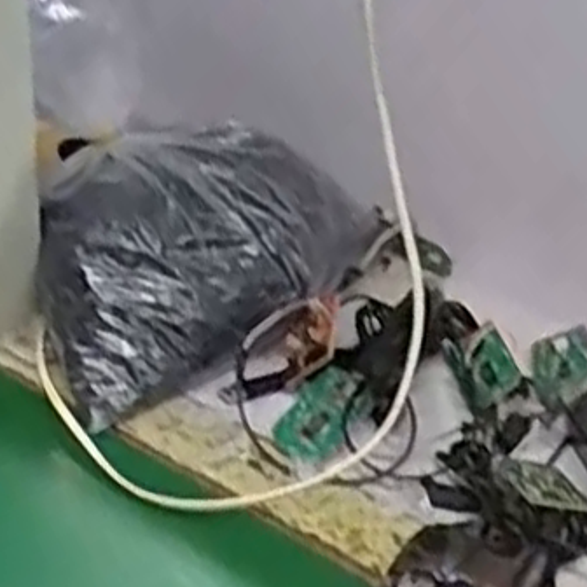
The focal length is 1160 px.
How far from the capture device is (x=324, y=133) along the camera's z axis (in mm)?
983

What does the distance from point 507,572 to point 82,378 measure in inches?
10.12

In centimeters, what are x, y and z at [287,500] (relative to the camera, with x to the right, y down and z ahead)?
(-0.3, 10.6, 58.7)

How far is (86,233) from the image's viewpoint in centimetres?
66.5

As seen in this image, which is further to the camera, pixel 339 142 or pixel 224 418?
pixel 339 142

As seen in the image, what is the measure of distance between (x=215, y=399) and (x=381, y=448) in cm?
10.0

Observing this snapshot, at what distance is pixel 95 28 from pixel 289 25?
0.771ft

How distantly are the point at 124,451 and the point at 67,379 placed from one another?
0.060 meters

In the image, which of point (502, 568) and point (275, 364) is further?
point (275, 364)

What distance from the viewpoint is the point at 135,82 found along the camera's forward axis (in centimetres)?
76.9

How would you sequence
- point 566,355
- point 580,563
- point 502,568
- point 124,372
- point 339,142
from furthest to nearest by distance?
point 339,142 > point 566,355 > point 124,372 > point 580,563 > point 502,568

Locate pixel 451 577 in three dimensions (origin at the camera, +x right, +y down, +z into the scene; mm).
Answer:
(70, 125, 503)

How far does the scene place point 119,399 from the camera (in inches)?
25.24

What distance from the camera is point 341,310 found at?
0.711m

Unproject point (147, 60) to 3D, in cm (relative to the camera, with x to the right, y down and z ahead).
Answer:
(-9.4, -14.9, 76.1)

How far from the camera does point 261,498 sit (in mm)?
583

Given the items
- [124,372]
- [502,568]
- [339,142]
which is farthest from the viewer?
[339,142]

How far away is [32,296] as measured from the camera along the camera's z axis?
2.281ft

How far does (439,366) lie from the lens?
2.345ft

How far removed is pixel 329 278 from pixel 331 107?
11.60 inches

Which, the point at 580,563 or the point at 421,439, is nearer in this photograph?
the point at 580,563

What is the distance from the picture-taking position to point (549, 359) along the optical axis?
72.2cm

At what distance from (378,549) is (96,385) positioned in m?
0.181
